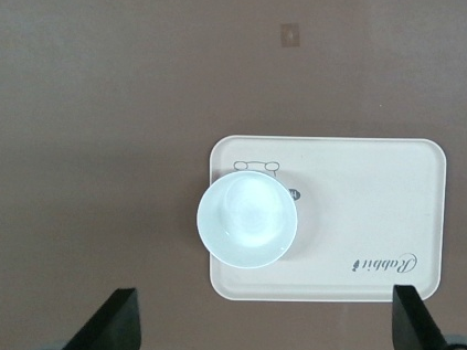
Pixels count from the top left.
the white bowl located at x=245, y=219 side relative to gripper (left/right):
Left.
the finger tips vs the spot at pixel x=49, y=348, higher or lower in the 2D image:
Higher.
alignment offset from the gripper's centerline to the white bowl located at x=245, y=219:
Left 5 cm, down 8 cm.
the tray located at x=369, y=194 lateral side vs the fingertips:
Right.
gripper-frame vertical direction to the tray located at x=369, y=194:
Down.
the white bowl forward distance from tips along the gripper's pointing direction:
38 cm.
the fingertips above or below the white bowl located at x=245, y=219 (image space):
Below.
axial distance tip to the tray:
40 cm.
